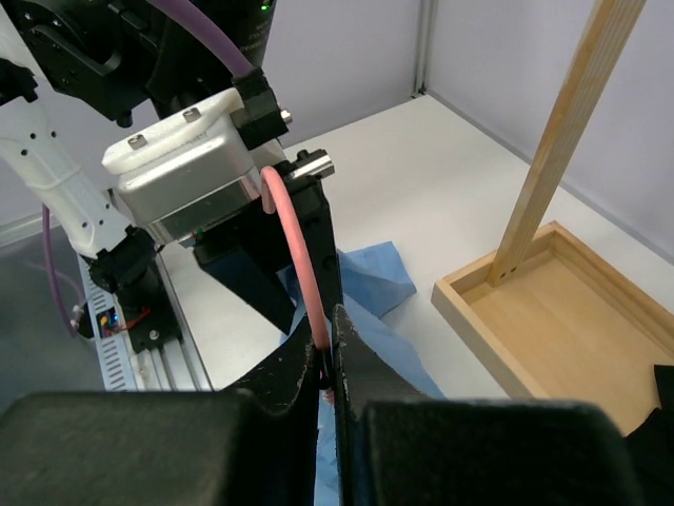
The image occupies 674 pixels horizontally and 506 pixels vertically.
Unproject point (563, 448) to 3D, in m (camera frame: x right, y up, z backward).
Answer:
(0.017, -0.015, -0.031)

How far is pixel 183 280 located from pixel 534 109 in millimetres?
725

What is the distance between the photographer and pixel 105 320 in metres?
0.633

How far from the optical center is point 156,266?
697mm

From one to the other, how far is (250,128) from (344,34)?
847mm

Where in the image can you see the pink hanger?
[297,242]

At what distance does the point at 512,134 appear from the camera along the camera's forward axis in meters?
0.871

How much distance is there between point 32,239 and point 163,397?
906 millimetres

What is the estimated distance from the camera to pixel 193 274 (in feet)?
2.252

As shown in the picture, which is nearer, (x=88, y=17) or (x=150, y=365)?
(x=88, y=17)

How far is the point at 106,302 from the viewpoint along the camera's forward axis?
0.657 meters

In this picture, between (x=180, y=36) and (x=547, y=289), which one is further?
(x=547, y=289)

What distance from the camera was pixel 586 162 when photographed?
74.9cm

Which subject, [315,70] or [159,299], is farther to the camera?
[315,70]

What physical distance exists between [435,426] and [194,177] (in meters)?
0.117

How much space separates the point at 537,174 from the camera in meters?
0.461

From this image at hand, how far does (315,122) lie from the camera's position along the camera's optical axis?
978 mm

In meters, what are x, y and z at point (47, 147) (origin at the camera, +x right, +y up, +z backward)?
(-0.314, 0.119, -0.443)
